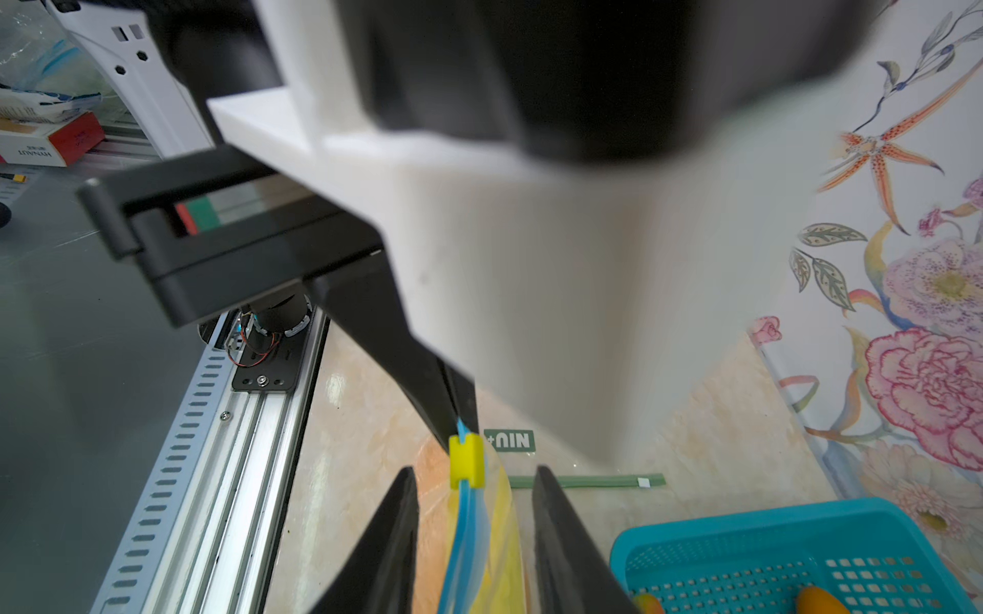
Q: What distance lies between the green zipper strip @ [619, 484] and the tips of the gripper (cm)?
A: 41.4
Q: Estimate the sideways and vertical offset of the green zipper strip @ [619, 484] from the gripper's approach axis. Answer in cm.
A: right 17.2 and down 30.3
